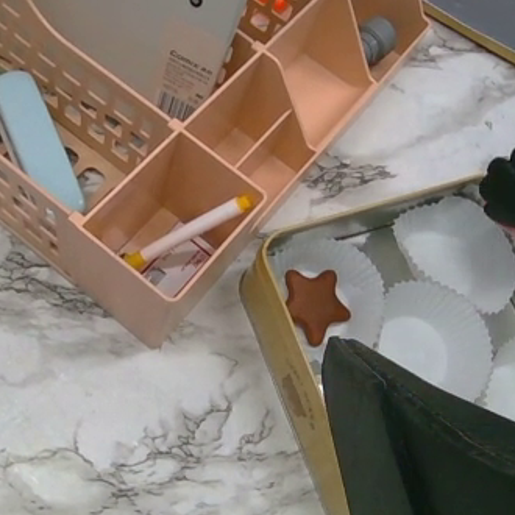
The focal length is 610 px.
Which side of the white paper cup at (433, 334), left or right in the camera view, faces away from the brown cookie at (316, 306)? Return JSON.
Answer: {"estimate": "right"}
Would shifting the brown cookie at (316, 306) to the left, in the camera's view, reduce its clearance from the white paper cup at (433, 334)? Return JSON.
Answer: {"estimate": "no"}
